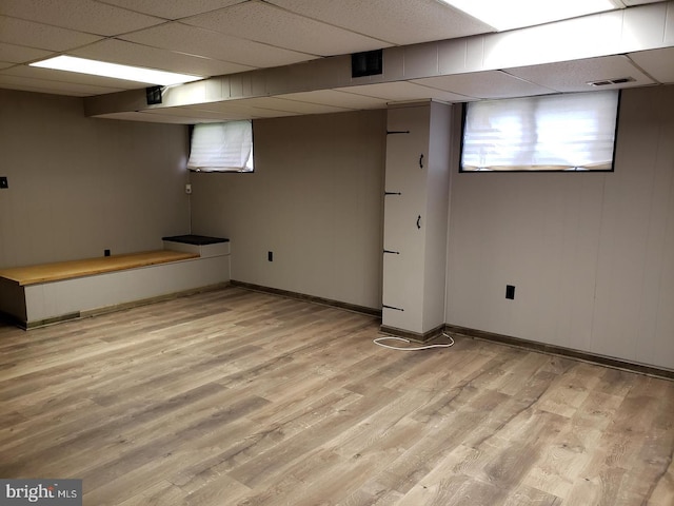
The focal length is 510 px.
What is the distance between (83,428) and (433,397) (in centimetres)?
211

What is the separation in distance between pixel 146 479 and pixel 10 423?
1.11 metres

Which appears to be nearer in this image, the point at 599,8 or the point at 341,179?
the point at 599,8

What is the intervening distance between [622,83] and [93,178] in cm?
523

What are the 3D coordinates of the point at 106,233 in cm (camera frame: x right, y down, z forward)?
(-268, -23, 599)

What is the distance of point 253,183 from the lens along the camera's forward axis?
607 centimetres

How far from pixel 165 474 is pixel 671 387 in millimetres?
3280

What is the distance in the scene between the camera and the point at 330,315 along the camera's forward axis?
521cm

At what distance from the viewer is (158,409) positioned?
10.4 feet

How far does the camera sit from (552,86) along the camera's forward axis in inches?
133

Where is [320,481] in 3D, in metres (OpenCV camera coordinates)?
(-0.08, 1.08, 2.43)

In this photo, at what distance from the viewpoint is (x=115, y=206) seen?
6.03 meters

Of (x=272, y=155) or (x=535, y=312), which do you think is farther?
(x=272, y=155)

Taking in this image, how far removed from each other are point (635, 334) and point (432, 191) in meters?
1.86

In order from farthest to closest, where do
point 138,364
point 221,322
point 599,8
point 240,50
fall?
point 221,322 > point 138,364 > point 240,50 > point 599,8

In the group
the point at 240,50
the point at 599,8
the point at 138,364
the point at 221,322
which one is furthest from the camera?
the point at 221,322

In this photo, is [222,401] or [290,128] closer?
[222,401]

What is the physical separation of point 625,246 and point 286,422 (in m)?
2.70

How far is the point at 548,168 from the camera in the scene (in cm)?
399

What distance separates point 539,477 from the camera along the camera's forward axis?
249cm

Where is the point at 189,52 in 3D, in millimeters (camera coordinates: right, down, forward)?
(-905, -1227, 3143)

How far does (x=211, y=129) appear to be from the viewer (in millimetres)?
6414

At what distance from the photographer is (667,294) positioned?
3602mm
